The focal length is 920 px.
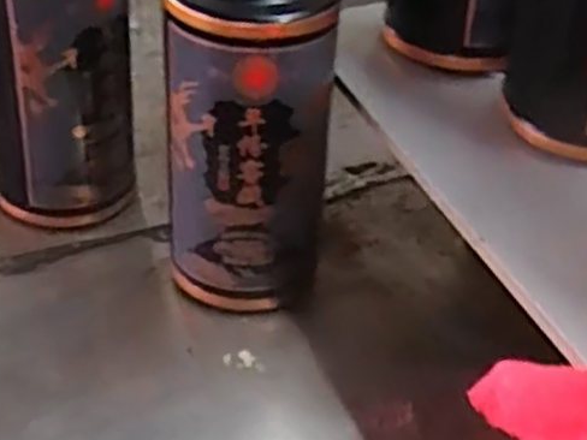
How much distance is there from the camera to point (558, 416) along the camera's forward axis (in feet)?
0.994

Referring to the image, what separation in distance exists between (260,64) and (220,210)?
0.268 feet

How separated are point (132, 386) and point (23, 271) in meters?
0.107

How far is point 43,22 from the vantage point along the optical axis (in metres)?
0.442

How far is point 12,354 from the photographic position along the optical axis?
44.5 centimetres

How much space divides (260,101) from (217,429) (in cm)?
15.0

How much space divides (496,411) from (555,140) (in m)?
0.124

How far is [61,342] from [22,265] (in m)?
0.071

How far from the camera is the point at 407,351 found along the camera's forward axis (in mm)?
469

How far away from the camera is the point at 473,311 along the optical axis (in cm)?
48.5

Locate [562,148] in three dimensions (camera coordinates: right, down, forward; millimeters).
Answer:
(115, -31, 388)

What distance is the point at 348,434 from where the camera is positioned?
42.3 cm

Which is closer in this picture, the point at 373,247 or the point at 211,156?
the point at 211,156

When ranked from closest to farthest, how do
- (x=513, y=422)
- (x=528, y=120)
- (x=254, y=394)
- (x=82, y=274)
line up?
1. (x=513, y=422)
2. (x=528, y=120)
3. (x=254, y=394)
4. (x=82, y=274)

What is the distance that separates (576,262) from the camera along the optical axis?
34.5 centimetres

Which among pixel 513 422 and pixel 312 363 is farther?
pixel 312 363

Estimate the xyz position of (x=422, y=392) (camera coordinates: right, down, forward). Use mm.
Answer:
(63, 84, 445)

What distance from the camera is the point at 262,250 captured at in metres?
0.456

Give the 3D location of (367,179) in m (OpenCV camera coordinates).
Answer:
(0.047, -0.025, 0.576)

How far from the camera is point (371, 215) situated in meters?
0.553

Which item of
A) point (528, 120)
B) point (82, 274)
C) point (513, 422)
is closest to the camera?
point (513, 422)

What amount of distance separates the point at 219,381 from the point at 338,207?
157mm
